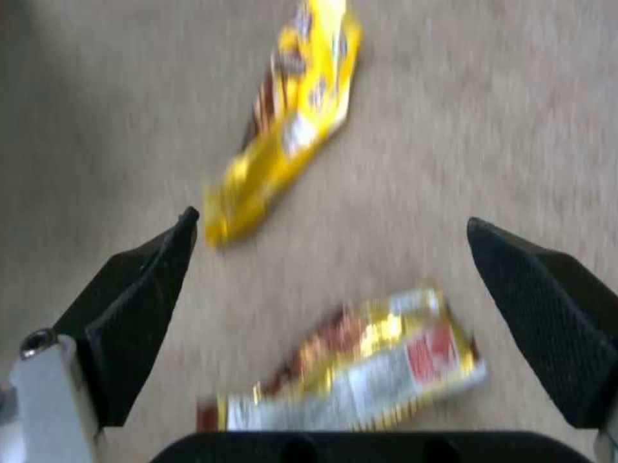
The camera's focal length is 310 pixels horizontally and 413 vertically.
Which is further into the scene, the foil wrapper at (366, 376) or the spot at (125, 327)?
the foil wrapper at (366, 376)
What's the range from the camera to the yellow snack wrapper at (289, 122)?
26.9 cm
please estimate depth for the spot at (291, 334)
23.5 cm
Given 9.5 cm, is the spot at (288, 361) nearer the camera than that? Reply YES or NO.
NO
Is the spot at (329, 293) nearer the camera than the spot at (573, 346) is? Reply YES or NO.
NO
